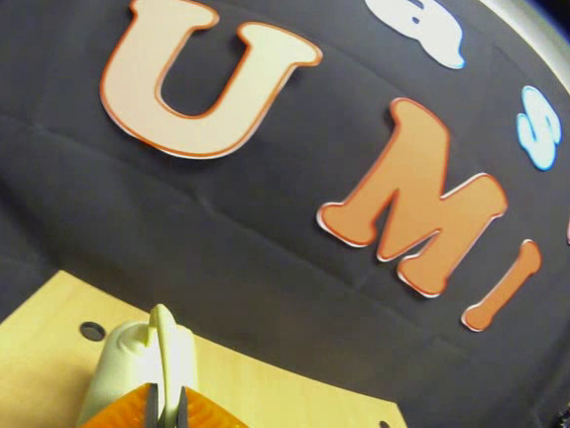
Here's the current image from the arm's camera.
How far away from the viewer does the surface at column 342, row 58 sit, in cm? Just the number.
51

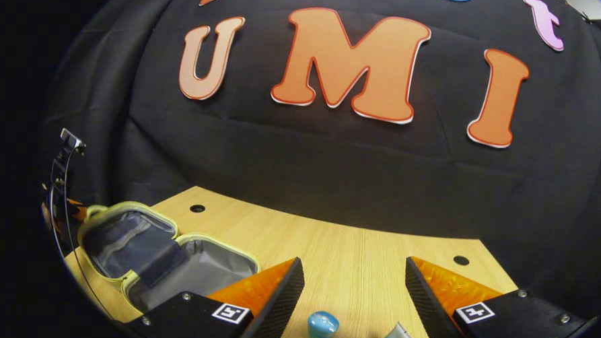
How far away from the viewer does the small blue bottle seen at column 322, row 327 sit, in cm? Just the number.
20

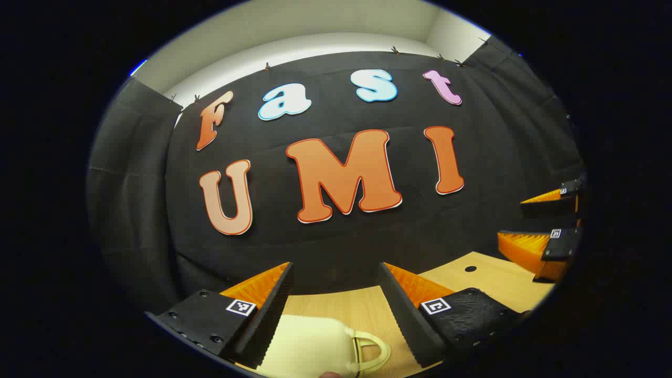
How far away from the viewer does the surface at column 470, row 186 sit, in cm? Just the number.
67

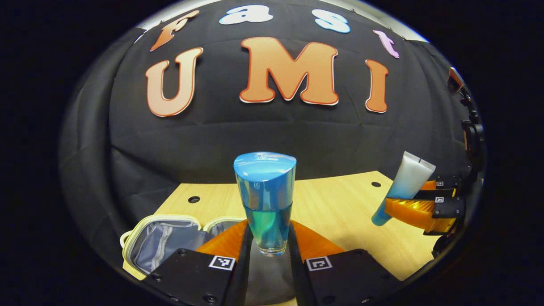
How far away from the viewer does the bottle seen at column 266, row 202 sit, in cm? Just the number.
8

